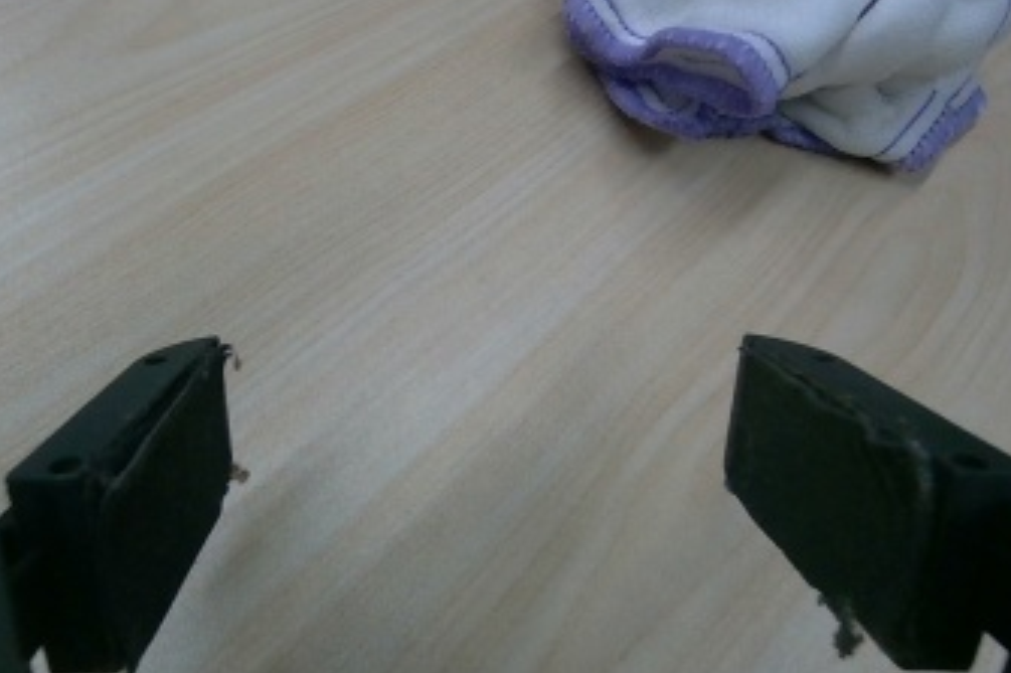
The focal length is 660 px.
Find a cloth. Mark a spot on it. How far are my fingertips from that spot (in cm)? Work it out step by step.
Where the fingertips would meet: at (484, 366), depth ≈ 11.4 cm
Cloth: at (816, 55), depth ≈ 15.7 cm
Forward = object depth − fingertip depth = 15.7 − 11.4 = 4.3 cm
Right of the fingertips ≈ 8.4 cm
Down from the fingertips ≈ -7.2 cm
Straight-line distance = √(forward² + right² + down²) = √(4.3² + 8.4² + (-7.2)²) = 11.9 cm
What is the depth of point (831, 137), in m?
0.185
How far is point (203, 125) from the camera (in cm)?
16.3
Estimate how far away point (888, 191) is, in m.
0.183
